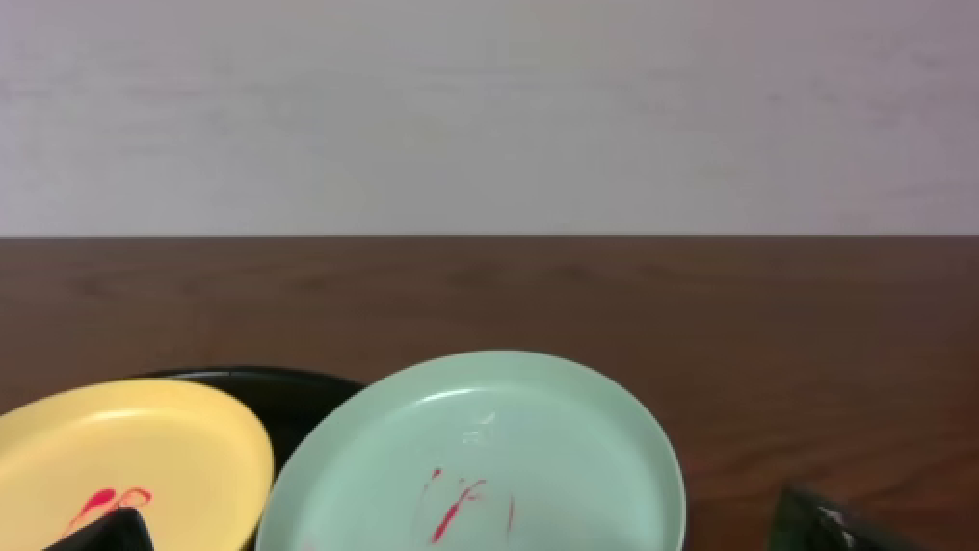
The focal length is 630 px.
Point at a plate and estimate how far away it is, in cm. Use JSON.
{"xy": [475, 524], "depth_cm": 27.7}
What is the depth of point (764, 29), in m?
0.52
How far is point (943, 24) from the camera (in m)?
0.51
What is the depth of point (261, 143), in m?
0.58
